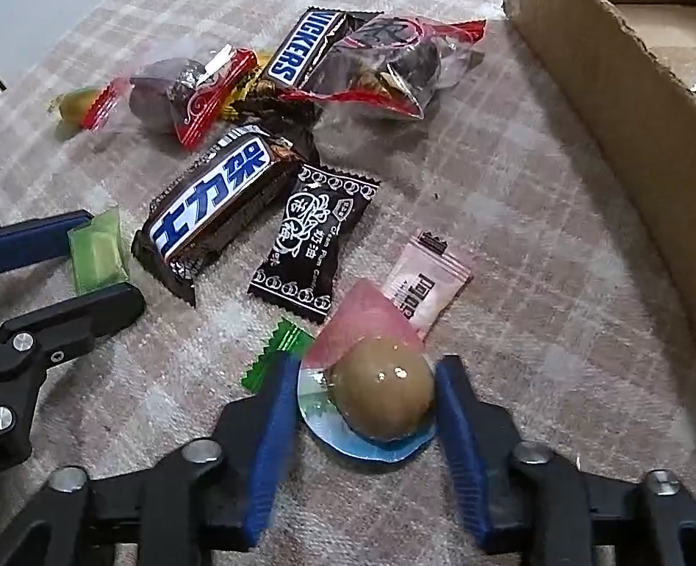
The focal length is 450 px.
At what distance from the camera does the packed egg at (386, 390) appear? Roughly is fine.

The depth is 11cm.

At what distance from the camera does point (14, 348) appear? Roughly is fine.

The depth is 11cm.

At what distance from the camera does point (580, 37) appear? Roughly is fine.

The depth is 12cm.

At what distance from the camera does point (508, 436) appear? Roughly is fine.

The depth is 9cm.

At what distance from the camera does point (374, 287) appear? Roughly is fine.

The depth is 14cm.

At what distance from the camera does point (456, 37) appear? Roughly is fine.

The depth is 17cm.

